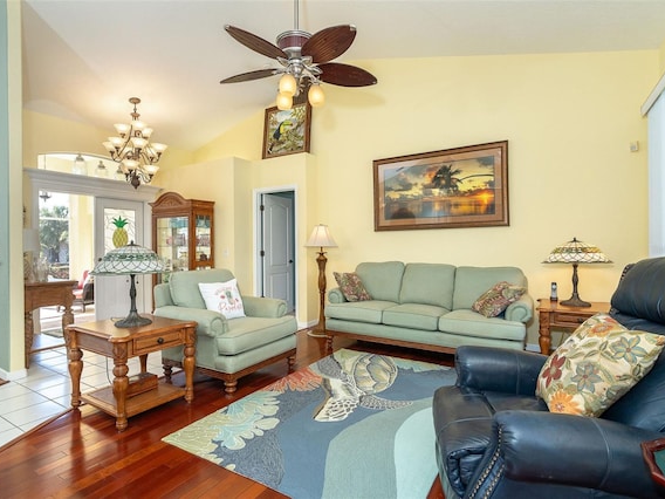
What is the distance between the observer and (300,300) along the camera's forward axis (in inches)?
211

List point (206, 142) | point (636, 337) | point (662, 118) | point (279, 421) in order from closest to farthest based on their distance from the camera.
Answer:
point (636, 337) → point (279, 421) → point (662, 118) → point (206, 142)

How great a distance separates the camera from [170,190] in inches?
246

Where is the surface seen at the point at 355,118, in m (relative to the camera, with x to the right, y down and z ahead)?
(0.31, -1.83, 5.17)

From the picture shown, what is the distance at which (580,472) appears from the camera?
1119mm

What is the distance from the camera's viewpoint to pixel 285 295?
626 cm

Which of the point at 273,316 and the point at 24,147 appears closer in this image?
the point at 273,316

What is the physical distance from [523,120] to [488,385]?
3.33 m

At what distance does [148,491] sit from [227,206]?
423cm

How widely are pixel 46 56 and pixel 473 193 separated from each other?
5.07 metres

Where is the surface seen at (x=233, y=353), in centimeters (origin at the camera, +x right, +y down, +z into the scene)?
(-79, 83, 291)

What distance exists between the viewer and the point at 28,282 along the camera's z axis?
384cm

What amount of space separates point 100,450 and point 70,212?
736 centimetres

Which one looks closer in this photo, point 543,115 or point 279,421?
point 279,421

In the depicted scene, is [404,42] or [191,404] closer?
[191,404]

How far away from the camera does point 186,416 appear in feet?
8.38

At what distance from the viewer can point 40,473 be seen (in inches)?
74.6

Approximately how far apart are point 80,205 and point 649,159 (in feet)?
31.4

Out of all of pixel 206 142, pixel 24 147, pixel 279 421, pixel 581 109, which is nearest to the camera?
pixel 279 421

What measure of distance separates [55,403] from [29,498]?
1.23 meters

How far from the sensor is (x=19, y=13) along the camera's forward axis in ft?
10.6

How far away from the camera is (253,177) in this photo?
5.77 metres

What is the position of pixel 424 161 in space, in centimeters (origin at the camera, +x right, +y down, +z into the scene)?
(114, -111, 465)
